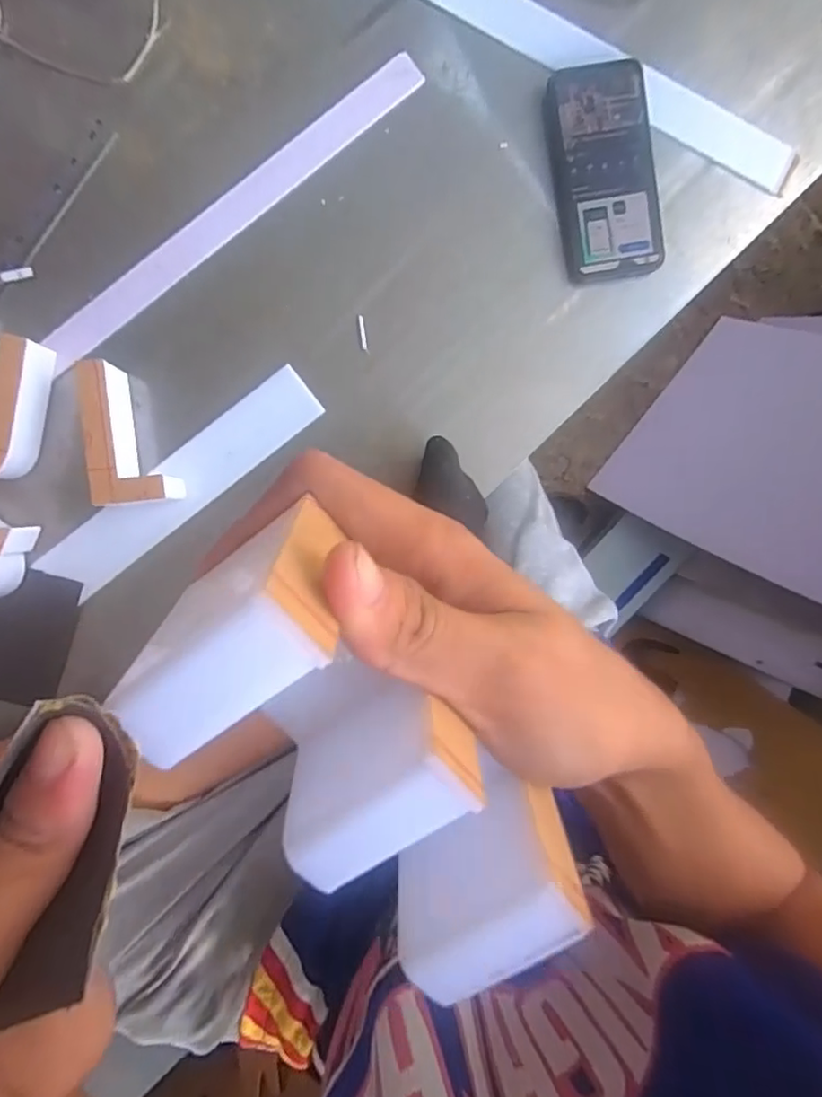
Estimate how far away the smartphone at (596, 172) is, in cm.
48.0
